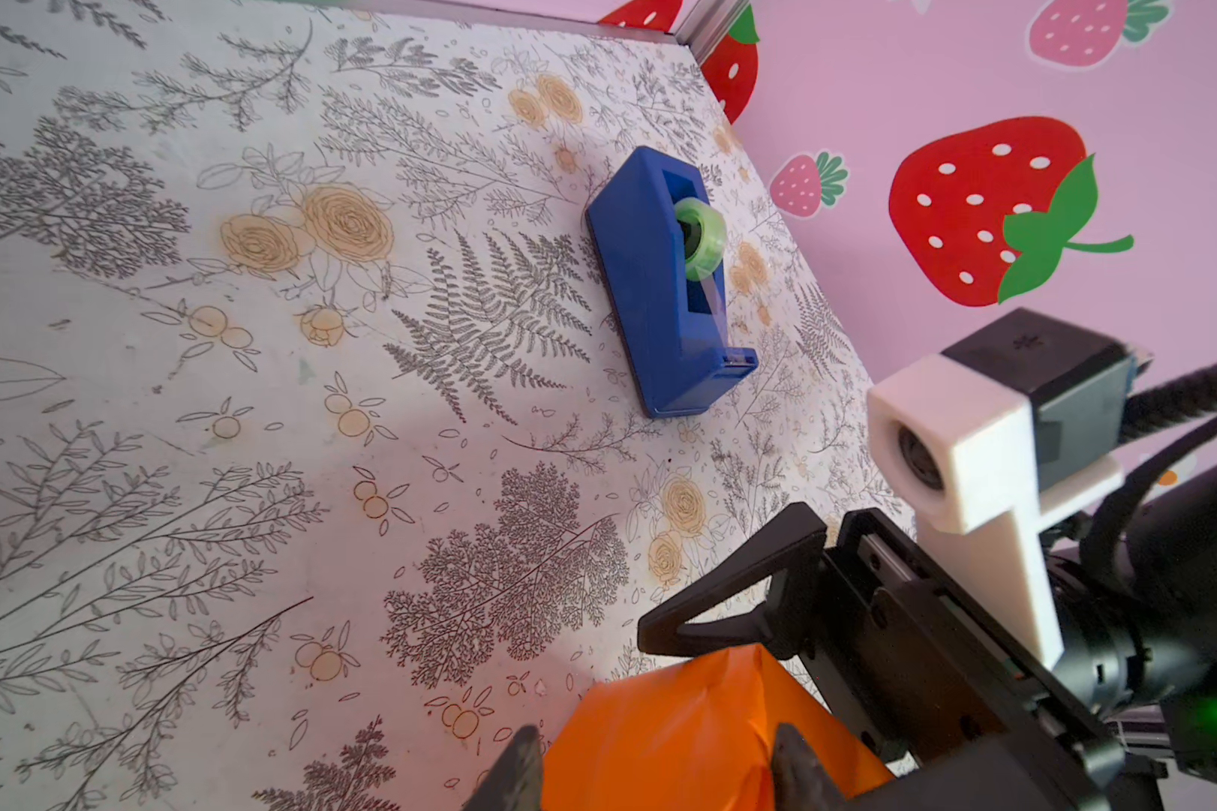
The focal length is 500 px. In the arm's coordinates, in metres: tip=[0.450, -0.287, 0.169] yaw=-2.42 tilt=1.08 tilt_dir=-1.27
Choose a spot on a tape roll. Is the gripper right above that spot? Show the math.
Tape roll: at (704, 225)
Spot straight below the gripper: (420, 746)
Offset right in the picture ≈ 0.095 m
Offset up in the picture ≈ 0.272 m
Picture right, in the arm's axes = (cos(yaw), sin(yaw)) = (cos(-2.42), sin(-2.42)) = (-0.751, -0.661)
Picture up, in the arm's axes = (-sin(yaw), cos(yaw)) = (0.661, -0.751)
Move = offset right × picture right + offset up × picture up = 0.095 × (-0.751, -0.661) + 0.272 × (0.661, -0.751) = (0.108, -0.267) m
Target = tip + move = (0.450, -0.287) + (0.108, -0.267) = (0.558, -0.554) m
Length of the move = √(0.108² + (-0.267)²) = 0.288 m
Lined up (within 0.02 m)? 0.288 ≥ 0.02, so no
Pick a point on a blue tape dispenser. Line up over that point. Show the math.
Blue tape dispenser: at (659, 231)
Spot straight below the gripper: (420, 746)
Offset right in the picture ≈ 0.072 m
Offset up in the picture ≈ 0.266 m
Picture right, in the arm's axes = (cos(yaw), sin(yaw)) = (cos(-2.42), sin(-2.42)) = (-0.751, -0.661)
Picture up, in the arm's axes = (-sin(yaw), cos(yaw)) = (0.661, -0.751)
Move = offset right × picture right + offset up × picture up = 0.072 × (-0.751, -0.661) + 0.266 × (0.661, -0.751) = (0.122, -0.247) m
Target = tip + move = (0.450, -0.287) + (0.122, -0.247) = (0.572, -0.534) m
Length of the move = √(0.122² + (-0.247)²) = 0.275 m
Lined up already (within 0.02 m)? 0.275 ≥ 0.02, so no
